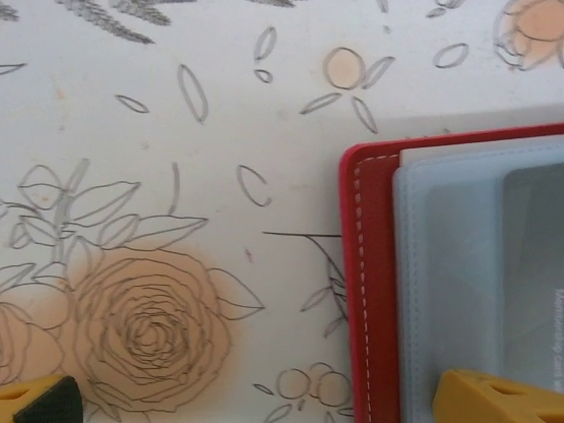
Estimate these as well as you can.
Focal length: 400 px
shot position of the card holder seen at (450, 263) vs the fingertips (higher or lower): Higher.
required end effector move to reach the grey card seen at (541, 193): Right: 0.06 metres, up: 0.04 metres and forward: 0.02 metres.
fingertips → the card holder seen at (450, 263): 0.05 metres.
